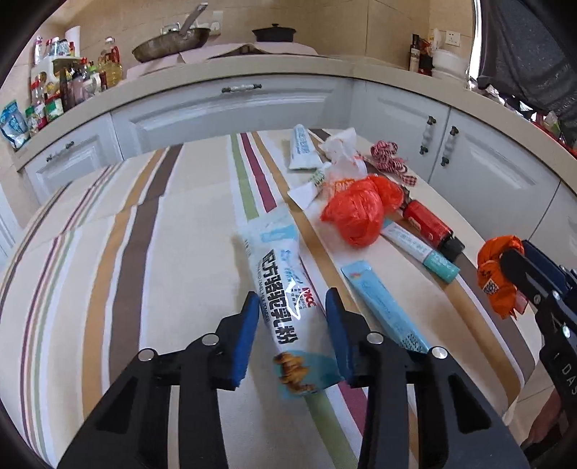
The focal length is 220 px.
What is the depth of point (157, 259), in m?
0.164
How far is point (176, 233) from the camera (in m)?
0.188
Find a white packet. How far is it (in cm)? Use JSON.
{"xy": [291, 306], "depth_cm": 10.1}
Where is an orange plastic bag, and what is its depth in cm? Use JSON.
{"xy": [357, 209], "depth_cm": 15.5}
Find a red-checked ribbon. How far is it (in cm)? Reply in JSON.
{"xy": [383, 150], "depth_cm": 28.4}
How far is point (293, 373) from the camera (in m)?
0.083
